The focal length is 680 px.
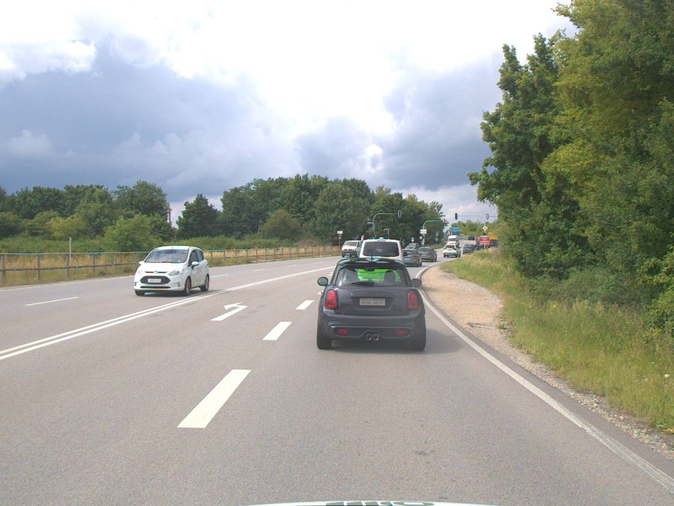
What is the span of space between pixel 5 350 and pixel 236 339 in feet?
11.7

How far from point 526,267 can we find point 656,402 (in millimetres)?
19742

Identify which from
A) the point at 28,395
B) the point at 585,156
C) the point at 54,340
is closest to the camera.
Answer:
the point at 28,395

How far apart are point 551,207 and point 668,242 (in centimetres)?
1147

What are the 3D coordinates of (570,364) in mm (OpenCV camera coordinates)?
(3094, 1403, 8990)

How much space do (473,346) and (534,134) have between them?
14.6m

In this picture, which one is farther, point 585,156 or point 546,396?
point 585,156

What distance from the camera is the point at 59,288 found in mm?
25302

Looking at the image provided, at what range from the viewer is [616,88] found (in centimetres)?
1613

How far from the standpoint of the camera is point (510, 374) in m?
8.58

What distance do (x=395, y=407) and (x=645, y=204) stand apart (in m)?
7.99

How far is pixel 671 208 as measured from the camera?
1245 cm

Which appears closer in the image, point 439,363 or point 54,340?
point 439,363

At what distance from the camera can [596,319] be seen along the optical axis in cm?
1377

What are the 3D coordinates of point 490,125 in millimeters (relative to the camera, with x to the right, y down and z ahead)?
(5947, -4709, 26238)

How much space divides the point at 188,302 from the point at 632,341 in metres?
12.3

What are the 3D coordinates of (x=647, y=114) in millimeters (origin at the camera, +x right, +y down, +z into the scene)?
(6648, -2814, 14460)

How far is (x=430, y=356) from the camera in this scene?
1026cm

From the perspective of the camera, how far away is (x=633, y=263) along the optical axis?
42.2ft

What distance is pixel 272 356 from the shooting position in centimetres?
999

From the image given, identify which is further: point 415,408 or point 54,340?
point 54,340

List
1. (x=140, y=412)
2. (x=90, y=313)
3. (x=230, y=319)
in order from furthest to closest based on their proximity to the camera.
(x=90, y=313) → (x=230, y=319) → (x=140, y=412)

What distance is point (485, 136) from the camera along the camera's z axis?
25.7m
